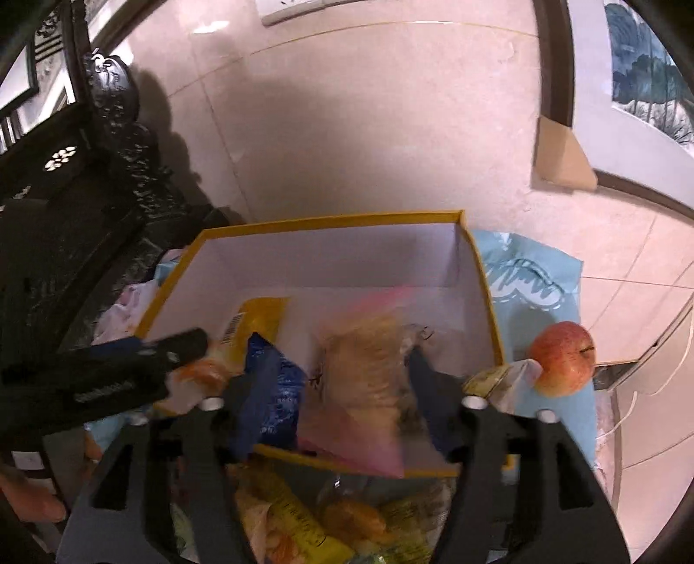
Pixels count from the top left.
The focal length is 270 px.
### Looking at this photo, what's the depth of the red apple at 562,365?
16.9 centimeters

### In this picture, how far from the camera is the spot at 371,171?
36.3 centimeters

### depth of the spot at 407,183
36.3 centimeters

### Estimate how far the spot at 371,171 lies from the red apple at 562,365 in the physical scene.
34.0 centimeters

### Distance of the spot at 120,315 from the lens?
30.7 centimeters

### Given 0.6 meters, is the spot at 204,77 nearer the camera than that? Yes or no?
Yes

